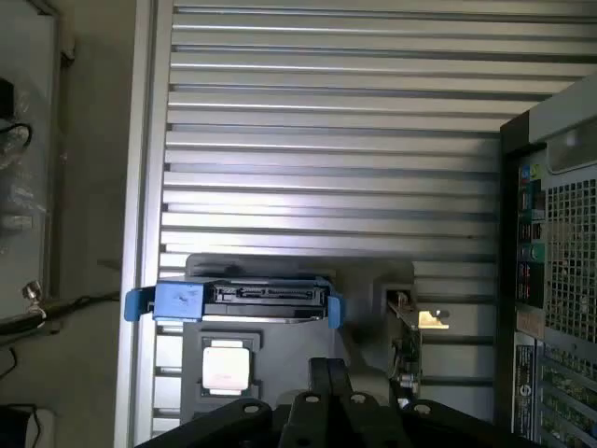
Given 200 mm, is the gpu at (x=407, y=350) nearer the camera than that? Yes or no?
no
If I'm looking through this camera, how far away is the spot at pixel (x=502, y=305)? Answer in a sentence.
It's roughly 333 mm from the lens.
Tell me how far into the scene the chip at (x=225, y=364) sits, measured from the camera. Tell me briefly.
Depth: 330 mm.
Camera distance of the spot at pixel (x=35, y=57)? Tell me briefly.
Somewhere near 1114 mm.
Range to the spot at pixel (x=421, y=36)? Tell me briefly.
Approximately 363 mm.
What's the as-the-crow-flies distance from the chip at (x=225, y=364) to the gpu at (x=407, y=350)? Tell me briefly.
Best guess: 159 mm.
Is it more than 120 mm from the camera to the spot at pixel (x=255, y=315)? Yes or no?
yes
